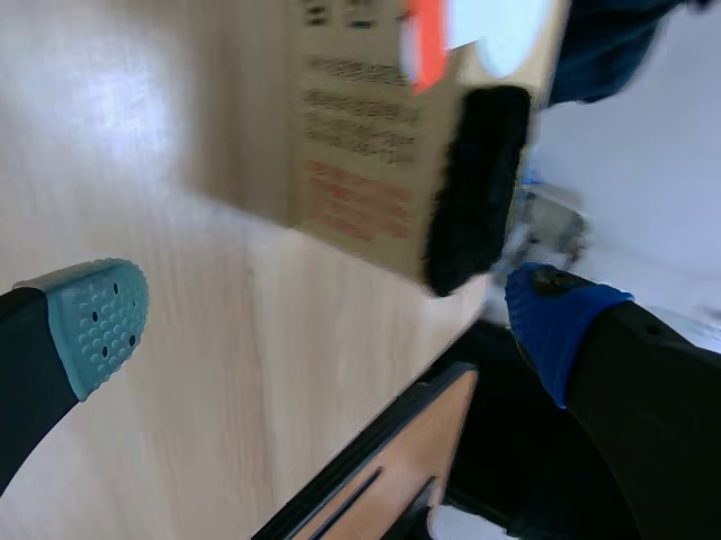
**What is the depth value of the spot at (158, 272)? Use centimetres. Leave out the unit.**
21.3

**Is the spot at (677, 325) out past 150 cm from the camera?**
yes

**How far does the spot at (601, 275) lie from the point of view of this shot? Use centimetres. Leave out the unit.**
233.1

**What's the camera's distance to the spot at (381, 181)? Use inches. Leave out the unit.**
8.4

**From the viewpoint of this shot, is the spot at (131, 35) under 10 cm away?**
no

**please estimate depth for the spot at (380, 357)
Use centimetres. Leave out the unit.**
43.4

